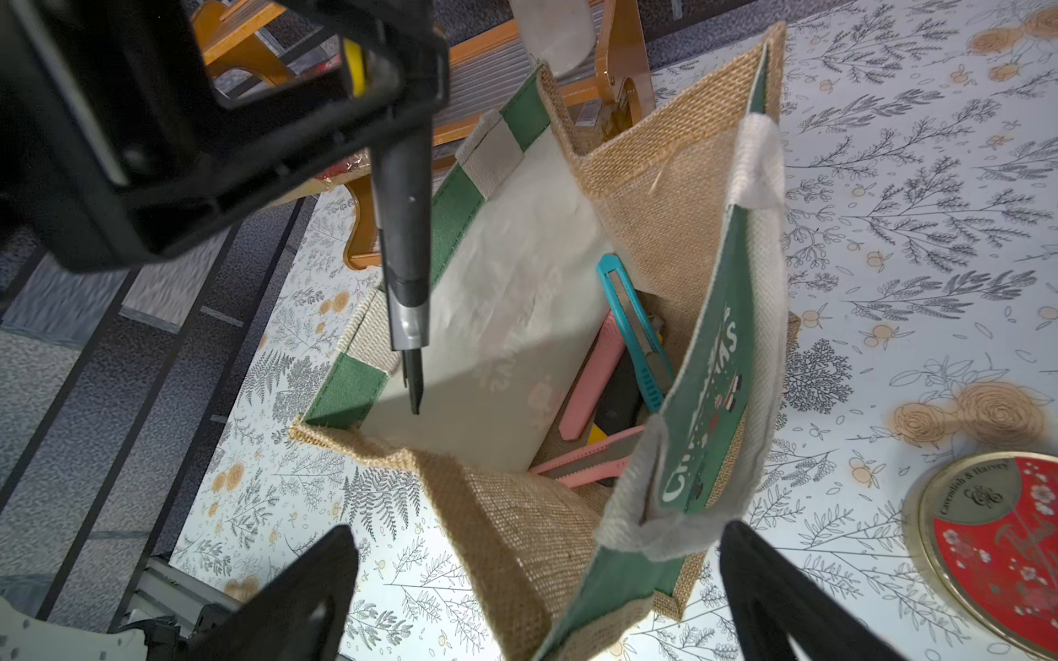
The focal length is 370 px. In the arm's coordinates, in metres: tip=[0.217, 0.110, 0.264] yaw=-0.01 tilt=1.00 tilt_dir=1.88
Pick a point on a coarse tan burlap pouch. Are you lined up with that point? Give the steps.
Coarse tan burlap pouch: pixel (519, 524)
Spot straight below the gripper: (672, 538)
Gap right in the picture: about -0.037 m
Gap up in the picture: about 0.006 m
Picture right, in the arm's axes = (cos(yaw), sin(yaw)) = (cos(-0.01), sin(-0.01)) = (1.000, -0.010)
Picture up, in the arm's axes = (-sin(yaw), cos(yaw)) = (0.010, 1.000)
Move = gap right * picture right + gap up * picture up = -0.037 * (1.000, -0.010) + 0.006 * (0.010, 1.000) = (-0.037, 0.006) m
Goal = tip + move = (0.217, 0.110) + (-0.037, 0.006) = (0.180, 0.116) m
Distance to move = sqrt((-0.037)^2 + 0.006^2) = 0.037 m
Lined up (within 0.02 m)? 0.037 >= 0.02, so no
